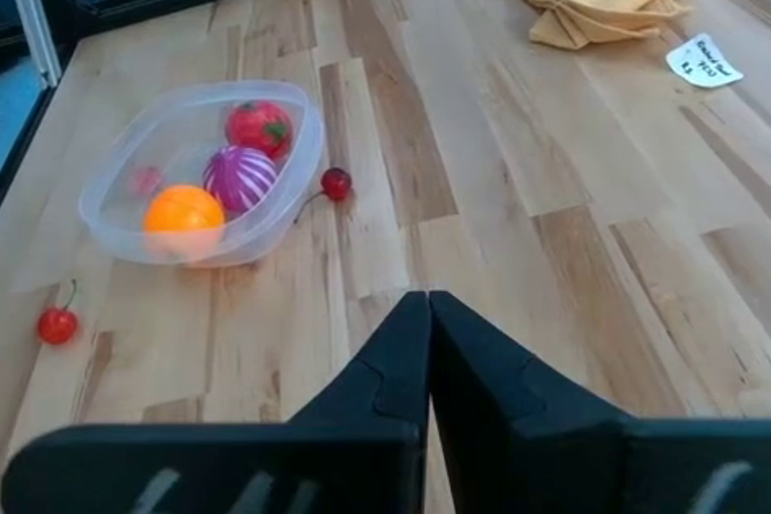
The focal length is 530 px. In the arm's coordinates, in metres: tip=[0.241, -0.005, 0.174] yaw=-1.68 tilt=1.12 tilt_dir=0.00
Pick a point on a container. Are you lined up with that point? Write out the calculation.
Container: at (171, 139)
Spot straight below the gripper: below the picture
Gap right in the picture: about -0.235 m
Gap up in the picture: about 0.308 m
Picture right, in the arm's axes = (cos(yaw), sin(yaw)) = (cos(-1.68), sin(-1.68)) = (-0.109, -0.994)
Picture up, in the arm's axes = (-sin(yaw), cos(yaw)) = (0.994, -0.109)
Move = gap right * picture right + gap up * picture up = -0.235 * (-0.109, -0.994) + 0.308 * (0.994, -0.109) = (0.332, 0.200) m
Goal = tip + move = (0.241, -0.005) + (0.332, 0.200) = (0.573, 0.195) m
Length of the move = sqrt(0.332^2 + 0.200^2) = 0.388 m
Lined up (within 0.02 m)? 0.388 >= 0.02, so no
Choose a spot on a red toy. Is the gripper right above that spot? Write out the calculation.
Red toy: at (59, 324)
Spot straight below the gripper: below the picture
Gap right in the picture: about -0.273 m
Gap up in the picture: about 0.132 m
Picture right, in the arm's axes = (cos(yaw), sin(yaw)) = (cos(-1.68), sin(-1.68)) = (-0.109, -0.994)
Picture up, in the arm's axes = (-sin(yaw), cos(yaw)) = (0.994, -0.109)
Move = gap right * picture right + gap up * picture up = -0.273 * (-0.109, -0.994) + 0.132 * (0.994, -0.109) = (0.161, 0.257) m
Goal = tip + move = (0.241, -0.005) + (0.161, 0.257) = (0.402, 0.252) m
Length of the move = sqrt(0.161^2 + 0.257^2) = 0.303 m
Lined up (within 0.02 m)? 0.303 >= 0.02, so no
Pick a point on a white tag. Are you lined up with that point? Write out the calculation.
White tag: at (695, 60)
Spot straight below the gripper: below the picture
Gap right in the picture: about 0.208 m
Gap up in the picture: about 0.326 m
Picture right, in the arm's axes = (cos(yaw), sin(yaw)) = (cos(-1.68), sin(-1.68)) = (-0.109, -0.994)
Picture up, in the arm's axes = (-sin(yaw), cos(yaw)) = (0.994, -0.109)
Move = gap right * picture right + gap up * picture up = 0.208 * (-0.109, -0.994) + 0.326 * (0.994, -0.109) = (0.301, -0.242) m
Goal = tip + move = (0.241, -0.005) + (0.301, -0.242) = (0.542, -0.247) m
Length of the move = sqrt(0.301^2 + (-0.242)^2) = 0.386 m
Lined up (within 0.02 m)? 0.386 >= 0.02, so no
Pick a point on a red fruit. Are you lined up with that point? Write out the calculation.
Red fruit: at (259, 130)
Spot straight below the gripper: below the picture
Gap right in the picture: about -0.140 m
Gap up in the picture: about 0.272 m
Picture right, in the arm's axes = (cos(yaw), sin(yaw)) = (cos(-1.68), sin(-1.68)) = (-0.109, -0.994)
Picture up, in the arm's axes = (-sin(yaw), cos(yaw)) = (0.994, -0.109)
Move = gap right * picture right + gap up * picture up = -0.140 * (-0.109, -0.994) + 0.272 * (0.994, -0.109) = (0.286, 0.110) m
Goal = tip + move = (0.241, -0.005) + (0.286, 0.110) = (0.527, 0.105) m
Length of the move = sqrt(0.286^2 + 0.110^2) = 0.306 m
Lined up (within 0.02 m)? 0.306 >= 0.02, so no
